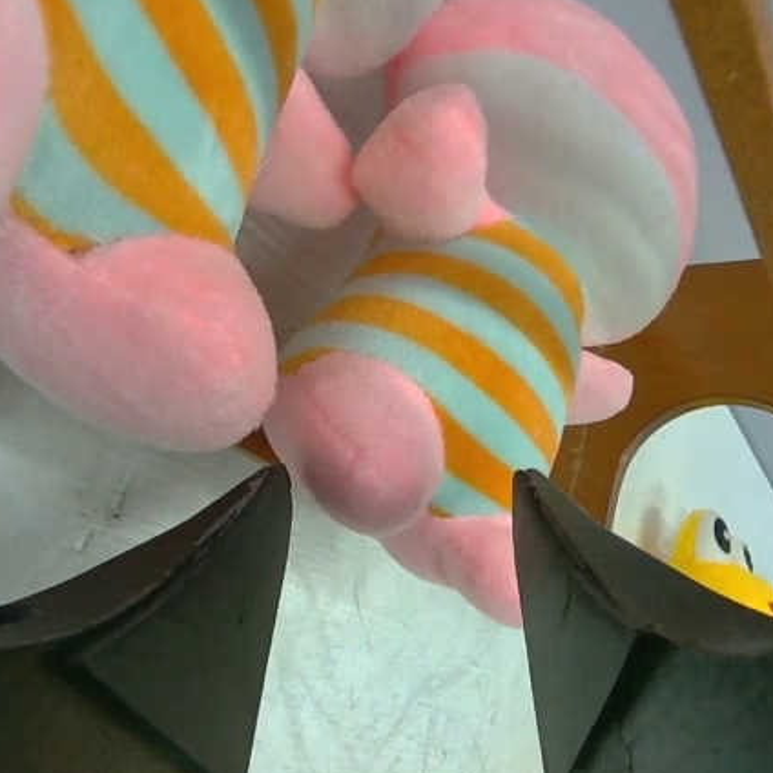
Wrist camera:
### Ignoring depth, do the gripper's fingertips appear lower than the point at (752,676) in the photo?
no

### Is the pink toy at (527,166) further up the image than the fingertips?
yes

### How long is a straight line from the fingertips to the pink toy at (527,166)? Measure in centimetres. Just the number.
8.3

